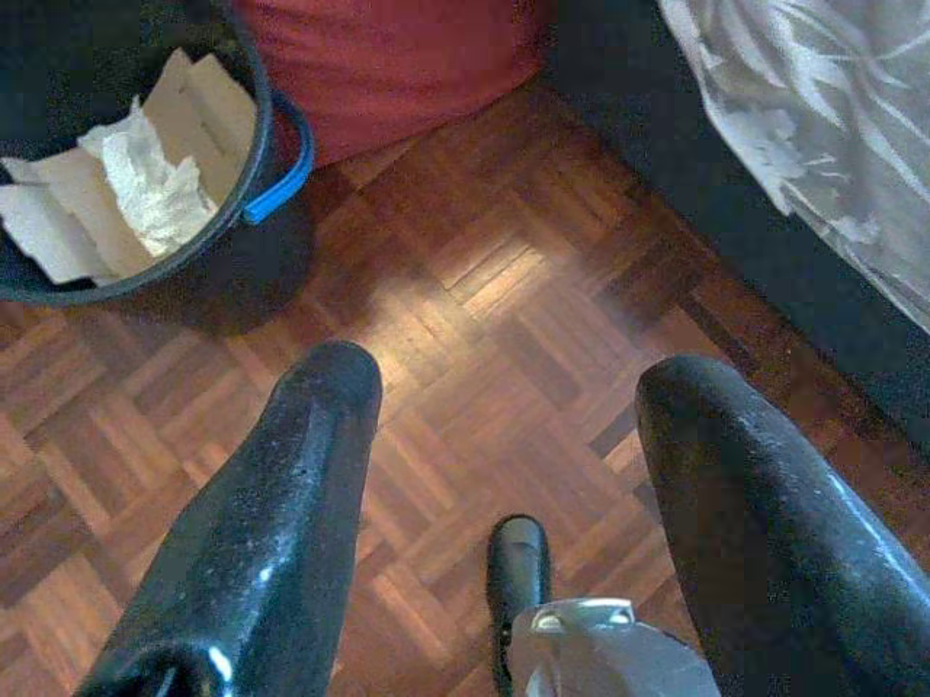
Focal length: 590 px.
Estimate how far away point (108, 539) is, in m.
0.677
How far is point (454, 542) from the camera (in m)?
0.666
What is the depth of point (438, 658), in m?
0.645
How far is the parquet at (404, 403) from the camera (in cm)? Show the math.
Physical size ≈ 60.7 cm
Opposite edges: (327, 168), (487, 655)
Size in pixels = √((487 − 327)² + (655 − 168)²) = 513 px
Depth = focal length × physical size / size in pixels = 590 × 60.7 / 513 = 69.8 cm
